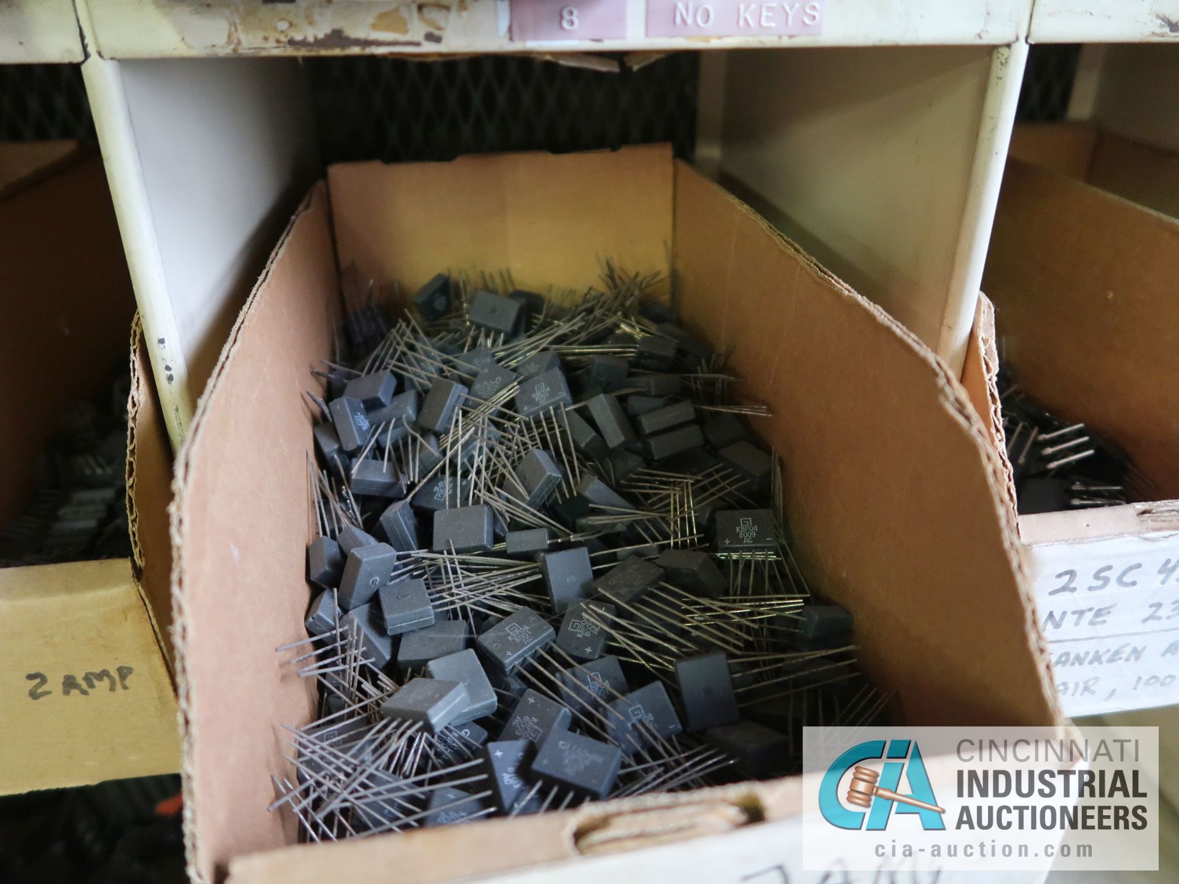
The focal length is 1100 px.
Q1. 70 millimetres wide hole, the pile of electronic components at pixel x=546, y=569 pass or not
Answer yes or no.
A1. no

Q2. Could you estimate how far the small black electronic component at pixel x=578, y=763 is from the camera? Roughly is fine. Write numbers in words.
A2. two hundred seventy millimetres

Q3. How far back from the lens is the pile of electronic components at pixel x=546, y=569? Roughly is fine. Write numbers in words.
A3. three hundred thirty-six millimetres

